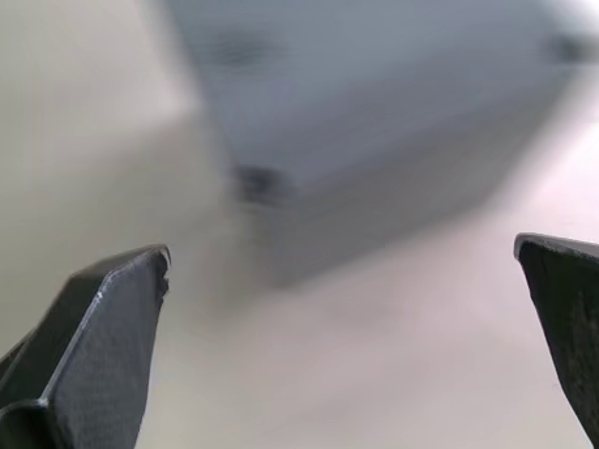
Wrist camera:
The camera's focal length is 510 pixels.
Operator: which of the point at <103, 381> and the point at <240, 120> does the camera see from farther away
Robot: point at <240, 120>
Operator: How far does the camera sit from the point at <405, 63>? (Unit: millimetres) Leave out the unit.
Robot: 94
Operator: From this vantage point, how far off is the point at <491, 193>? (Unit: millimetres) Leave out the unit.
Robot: 134
